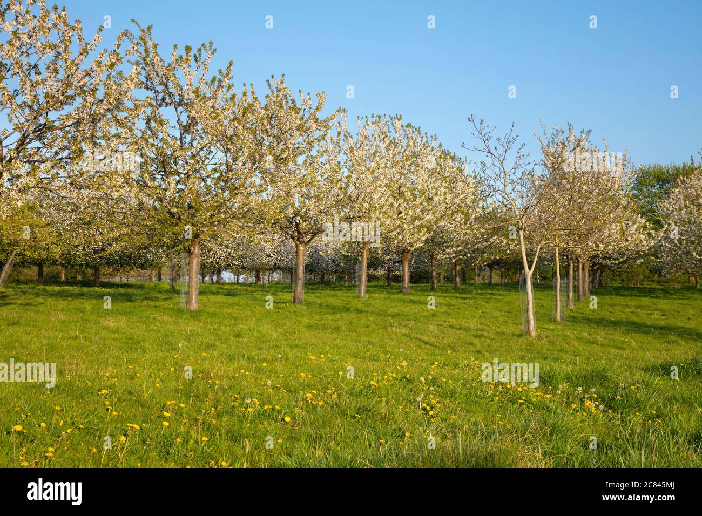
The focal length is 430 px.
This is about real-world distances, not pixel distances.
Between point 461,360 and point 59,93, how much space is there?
17.2 meters

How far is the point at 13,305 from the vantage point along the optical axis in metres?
20.8

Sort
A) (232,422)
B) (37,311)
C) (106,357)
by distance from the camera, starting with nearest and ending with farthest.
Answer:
1. (232,422)
2. (106,357)
3. (37,311)

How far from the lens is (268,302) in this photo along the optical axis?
2578cm

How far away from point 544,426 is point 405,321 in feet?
49.6

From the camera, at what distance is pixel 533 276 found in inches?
2571

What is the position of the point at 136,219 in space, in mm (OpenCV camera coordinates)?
(-10680, -1894, 21281)

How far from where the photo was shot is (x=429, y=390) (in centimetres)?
915

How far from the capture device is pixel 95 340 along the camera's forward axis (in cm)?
1334

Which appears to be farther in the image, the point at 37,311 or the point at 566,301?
the point at 566,301

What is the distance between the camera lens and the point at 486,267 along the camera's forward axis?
252ft

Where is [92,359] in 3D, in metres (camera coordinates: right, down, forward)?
(-6.51, 2.54, 10.75)

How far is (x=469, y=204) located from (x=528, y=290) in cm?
2479

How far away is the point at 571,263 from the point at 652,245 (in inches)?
1055

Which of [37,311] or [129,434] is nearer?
[129,434]

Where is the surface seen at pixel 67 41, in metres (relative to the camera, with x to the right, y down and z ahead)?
(-10.80, -8.23, 16.28)

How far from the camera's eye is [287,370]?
1035 cm

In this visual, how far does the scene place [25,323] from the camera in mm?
16109

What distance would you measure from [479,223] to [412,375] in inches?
1423

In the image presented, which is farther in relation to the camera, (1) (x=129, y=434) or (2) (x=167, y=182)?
(2) (x=167, y=182)

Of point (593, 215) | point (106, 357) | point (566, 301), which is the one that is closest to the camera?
point (106, 357)

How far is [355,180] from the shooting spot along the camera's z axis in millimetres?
29141
